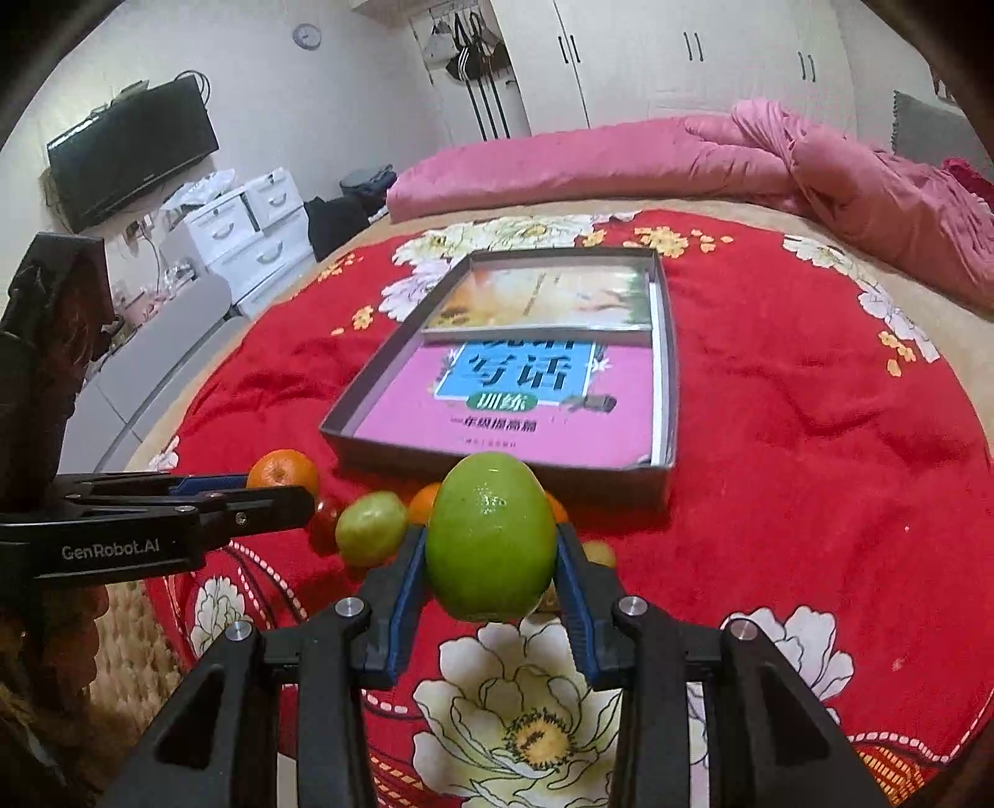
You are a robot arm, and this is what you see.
Before I do anything, I need to know how wide the green fruit at pixel column 491, row 531 is. Answer in centimetres. Tell me briefly.
Around 3.7 cm across.
quick check: the red blanket at pixel column 775, row 486 or the green fruit at pixel column 491, row 531 closer to cam? Answer in a sentence.
The green fruit is closer.
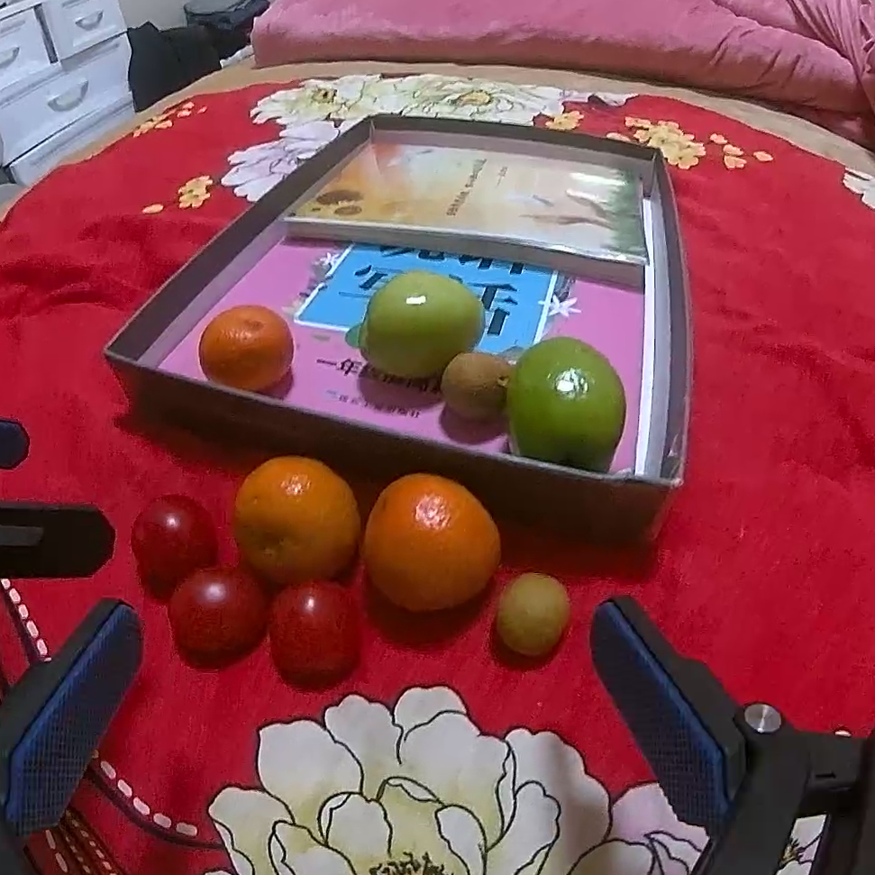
Before I do anything, I need to know how wide the smaller red tomato at pixel column 318, row 615 is. Answer in centimetres. Tell me briefly.
Around 2.7 cm across.
quick check: the brighter green fruit at pixel column 563, row 392 or the pink quilt at pixel column 473, row 13 closer to cam? Answer in a sentence.
The brighter green fruit is closer.
